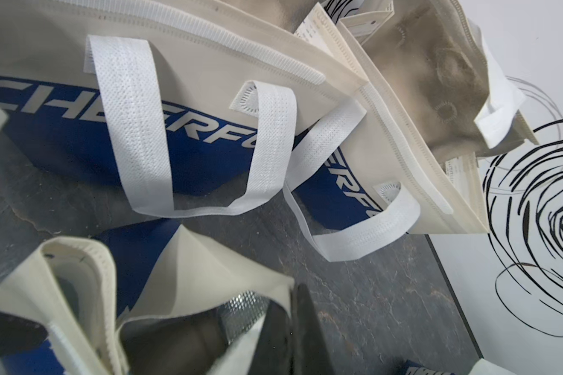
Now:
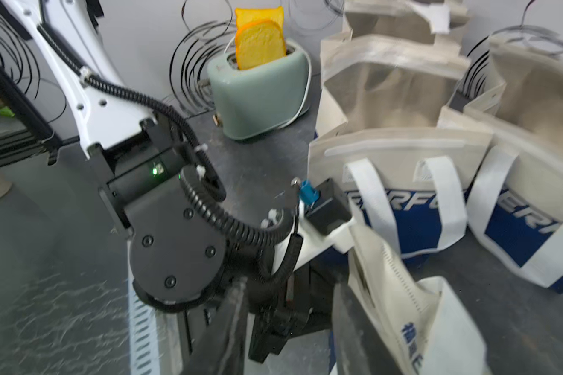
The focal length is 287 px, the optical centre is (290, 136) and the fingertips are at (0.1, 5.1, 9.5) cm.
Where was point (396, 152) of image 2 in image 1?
[212, 52]
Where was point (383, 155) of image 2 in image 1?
[187, 47]
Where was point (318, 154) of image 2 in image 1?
out of view
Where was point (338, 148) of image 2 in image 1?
out of view
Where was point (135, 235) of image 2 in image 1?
out of view
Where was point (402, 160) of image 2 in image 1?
[220, 70]
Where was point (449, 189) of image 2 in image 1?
[276, 143]
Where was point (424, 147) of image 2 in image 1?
[263, 62]
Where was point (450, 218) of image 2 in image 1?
[262, 182]
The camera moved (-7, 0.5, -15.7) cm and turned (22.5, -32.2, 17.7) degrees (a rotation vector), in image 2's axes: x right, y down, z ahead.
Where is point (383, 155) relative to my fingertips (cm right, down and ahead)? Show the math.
Same point in image 1: (187, 47)
Lens distortion: small
Without the rotation = (187, 47) rotated by (-22.5, 32.2, -17.7) degrees = (350, 173)
Parallax in x = 350 − 383 = -33 px
Pixels from centre = 350 − 290 = 60 px
Depth = (focal length × move right − pixels from centre × move ahead) / parallax = (287 × (-7) − 60 × (-15.7)) / (-33) = (-2009 − (-942)) / (-33) = -1067 / (-33) = 32.3 cm
Right of the camera ≈ 10.6 cm
Down from the camera ≈ 2.0 cm
From the fingertips = (right, down, depth) − fingertips = (10.6, 2.0, 32.3) − (0.1, 5.1, 9.5) = (10.5, -3.1, 22.8) cm
Would the fingertips close on that exact spot? no
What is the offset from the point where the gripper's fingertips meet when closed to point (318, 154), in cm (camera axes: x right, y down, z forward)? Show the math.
Same point in image 1: out of view, so can't triangulate
Depth by eye ≈ 31.0 cm
Right of the camera = (x − centre x) × depth / focal length = (318 − 290) × 31.0 / 287 = 3.0 cm
Down from the camera = (y − centre y) × depth / focal length = (154 − 136) × 31.0 / 287 = 1.9 cm
From the fingertips = (right, down, depth) − fingertips = (3.0, 1.9, 31.0) − (0.1, 5.1, 9.5) = (2.9, -3.2, 21.5) cm
Would the fingertips close on that exact spot? no
